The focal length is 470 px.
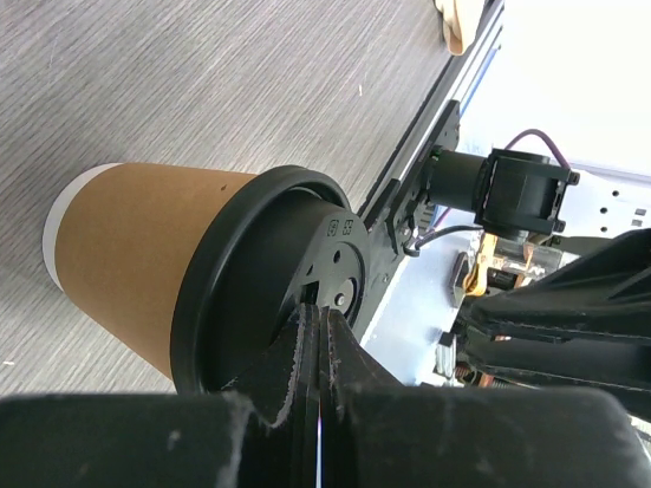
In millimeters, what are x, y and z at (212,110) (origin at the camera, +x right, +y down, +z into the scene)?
(-55, -65, 228)

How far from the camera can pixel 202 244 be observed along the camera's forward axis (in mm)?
122

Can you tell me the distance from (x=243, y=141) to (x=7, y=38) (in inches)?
4.84

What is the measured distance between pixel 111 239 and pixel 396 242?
1.250 ft

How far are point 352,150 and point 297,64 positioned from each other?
0.352 ft

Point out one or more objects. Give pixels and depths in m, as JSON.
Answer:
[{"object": "tan-brown paper cup", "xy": [137, 254], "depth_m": 0.135}, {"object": "black lid", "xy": [254, 282], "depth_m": 0.121}]

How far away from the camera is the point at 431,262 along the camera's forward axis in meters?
0.70

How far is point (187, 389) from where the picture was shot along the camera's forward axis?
4.82 inches

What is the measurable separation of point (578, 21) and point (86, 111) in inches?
26.74

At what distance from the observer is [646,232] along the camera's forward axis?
0.17 meters

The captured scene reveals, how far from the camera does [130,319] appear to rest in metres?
0.14

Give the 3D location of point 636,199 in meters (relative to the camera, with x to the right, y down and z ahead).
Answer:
(0.285, -0.041, 0.421)

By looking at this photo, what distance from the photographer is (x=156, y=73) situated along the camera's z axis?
19.5cm

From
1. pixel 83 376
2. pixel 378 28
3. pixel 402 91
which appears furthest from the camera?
pixel 402 91

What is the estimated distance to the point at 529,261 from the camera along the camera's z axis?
0.90 metres

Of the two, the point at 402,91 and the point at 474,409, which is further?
the point at 402,91

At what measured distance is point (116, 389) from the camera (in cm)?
22.0

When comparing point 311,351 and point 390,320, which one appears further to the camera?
point 390,320
